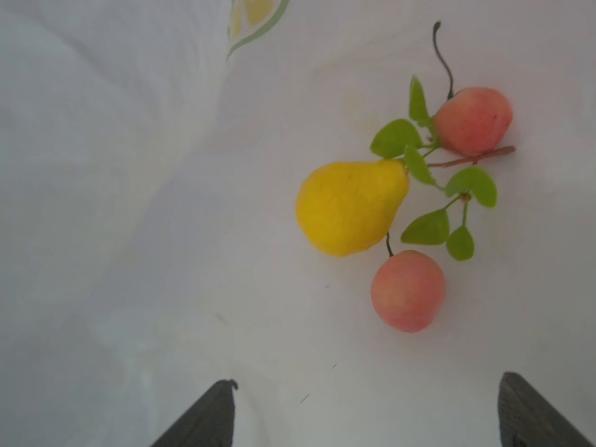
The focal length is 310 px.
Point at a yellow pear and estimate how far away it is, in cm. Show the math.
Location: (349, 197)
Opposite edges: (350, 162), (355, 252)
Apparent size = sqrt((355 - 350)**2 + (252 - 162)**2) = 90 px
Actual size ~ 5.0 cm
Depth = focal length * actual size / apparent size = 310 * 5.0 / 90 = 17.2 cm
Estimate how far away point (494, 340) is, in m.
0.158
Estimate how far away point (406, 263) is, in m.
0.171
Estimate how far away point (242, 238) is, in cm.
30.9
